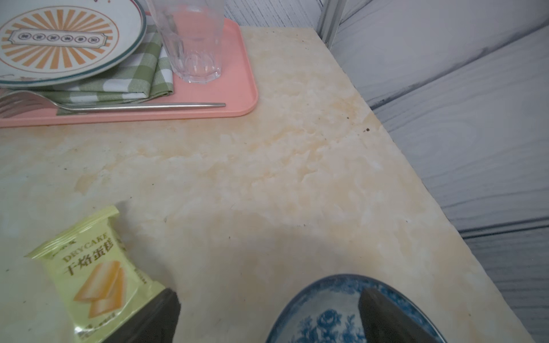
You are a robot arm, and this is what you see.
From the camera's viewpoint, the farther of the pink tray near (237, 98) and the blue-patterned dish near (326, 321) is the pink tray.
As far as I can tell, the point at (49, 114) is 0.19 m from the camera.
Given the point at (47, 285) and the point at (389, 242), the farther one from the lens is the point at (389, 242).
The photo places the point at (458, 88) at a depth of 0.25 m.
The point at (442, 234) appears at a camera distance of 0.20 m.
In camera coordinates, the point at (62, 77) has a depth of 0.18 m.
